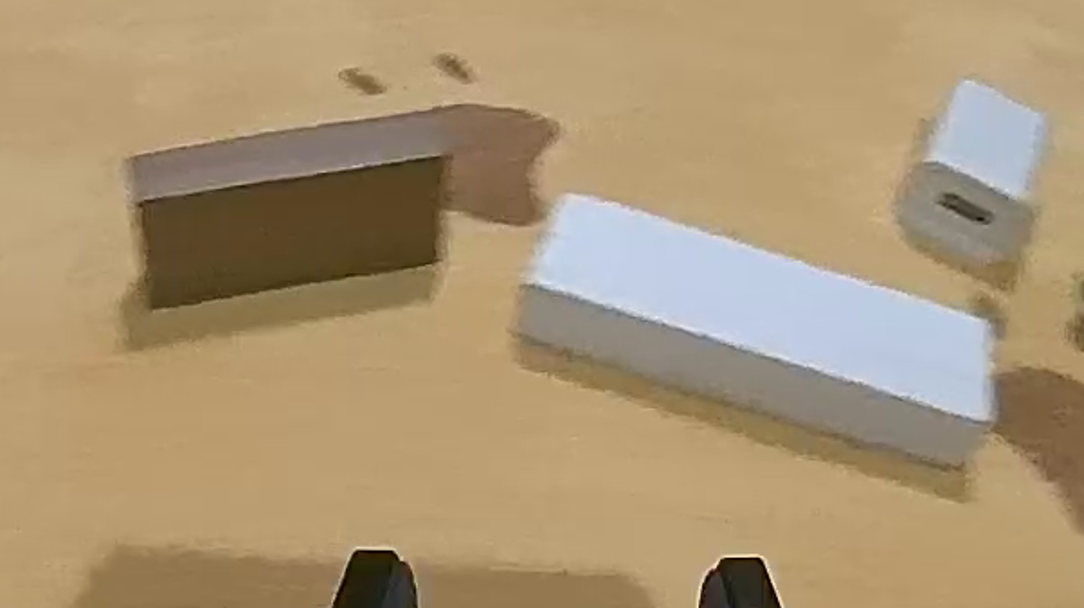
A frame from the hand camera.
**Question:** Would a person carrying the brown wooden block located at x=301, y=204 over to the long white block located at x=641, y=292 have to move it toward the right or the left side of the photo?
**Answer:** Right

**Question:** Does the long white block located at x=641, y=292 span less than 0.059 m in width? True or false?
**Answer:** True

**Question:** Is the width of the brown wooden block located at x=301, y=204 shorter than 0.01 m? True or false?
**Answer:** False

